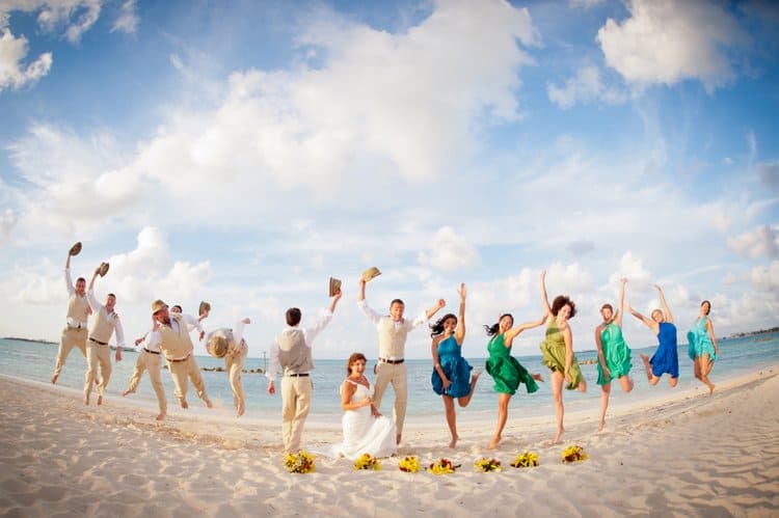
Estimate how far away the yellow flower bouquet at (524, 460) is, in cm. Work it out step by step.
Edge pixels: (510, 464), (538, 461)
True size ≈ 38.8 cm
Size in the image = √((538 - 510)² + (464 - 461)²) = 28 px
Focal length ≈ 420 px
Distance from the camera = focal length × true size / size in the image = 420 × 38.8 / 28 = 582.0 cm
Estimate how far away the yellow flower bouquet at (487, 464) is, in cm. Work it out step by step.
Edge pixels: (474, 466), (501, 463)
True size ≈ 35.2 cm
Size in the image = √((501 - 474)² + (466 - 463)²) = 27 px
Distance from the camera = focal length × true size / size in the image = 420 × 35.2 / 27 = 547.6 cm
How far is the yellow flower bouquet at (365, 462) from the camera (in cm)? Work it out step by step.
Edge pixels: (354, 462), (380, 463)
True size ≈ 36.3 cm
Size in the image = √((380 - 354)² + (463 - 462)²) = 26 px
Distance from the camera = focal length × true size / size in the image = 420 × 36.3 / 26 = 586.4 cm
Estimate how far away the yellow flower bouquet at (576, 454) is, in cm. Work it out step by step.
Edge pixels: (561, 458), (588, 454)
True size ≈ 37.3 cm
Size in the image = √((588 - 561)² + (458 - 454)²) = 27 px
Distance from the camera = focal length × true size / size in the image = 420 × 37.3 / 27 = 580.2 cm
